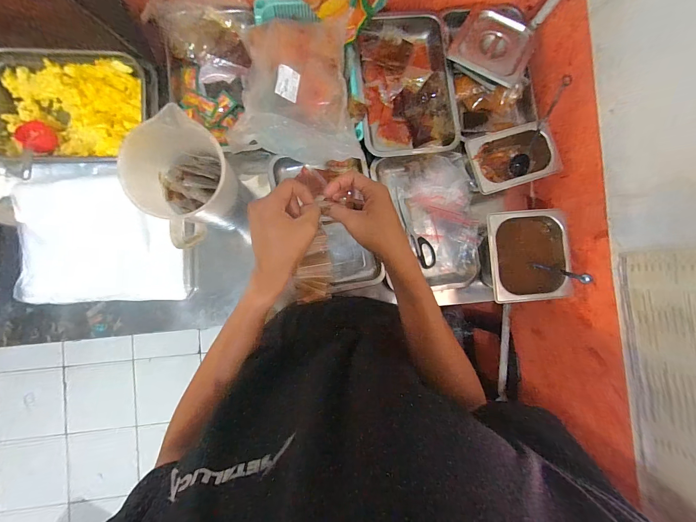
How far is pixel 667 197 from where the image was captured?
44.9cm

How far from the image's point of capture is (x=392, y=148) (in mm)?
668

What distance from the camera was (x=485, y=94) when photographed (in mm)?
662

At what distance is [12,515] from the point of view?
4.160 ft

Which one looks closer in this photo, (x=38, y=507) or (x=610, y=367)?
(x=610, y=367)

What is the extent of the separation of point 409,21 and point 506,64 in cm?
22.2

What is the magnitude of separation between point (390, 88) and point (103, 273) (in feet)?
2.338

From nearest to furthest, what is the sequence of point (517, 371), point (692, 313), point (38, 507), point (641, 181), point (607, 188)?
point (692, 313)
point (641, 181)
point (607, 188)
point (517, 371)
point (38, 507)

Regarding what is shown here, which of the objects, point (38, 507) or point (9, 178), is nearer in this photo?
point (9, 178)

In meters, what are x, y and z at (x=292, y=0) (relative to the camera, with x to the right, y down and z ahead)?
(-0.111, -0.524, 0.620)

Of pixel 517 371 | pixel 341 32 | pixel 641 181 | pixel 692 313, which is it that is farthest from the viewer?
pixel 517 371

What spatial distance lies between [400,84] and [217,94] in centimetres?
38.6

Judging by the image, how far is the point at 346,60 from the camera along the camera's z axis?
2.059 ft

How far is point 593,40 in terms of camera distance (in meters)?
0.543

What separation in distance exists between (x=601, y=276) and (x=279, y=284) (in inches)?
23.09

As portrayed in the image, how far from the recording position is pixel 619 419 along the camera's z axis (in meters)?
0.560

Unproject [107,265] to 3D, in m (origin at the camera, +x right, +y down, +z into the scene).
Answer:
(-0.486, 0.010, 0.621)

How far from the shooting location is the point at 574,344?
2.130ft

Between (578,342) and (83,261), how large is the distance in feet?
3.336

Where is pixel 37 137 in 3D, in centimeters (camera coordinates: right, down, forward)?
(-60.0, -23.8, 59.4)

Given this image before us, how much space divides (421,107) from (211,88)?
440 mm

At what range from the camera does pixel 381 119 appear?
673 millimetres

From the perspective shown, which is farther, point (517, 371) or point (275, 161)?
point (517, 371)
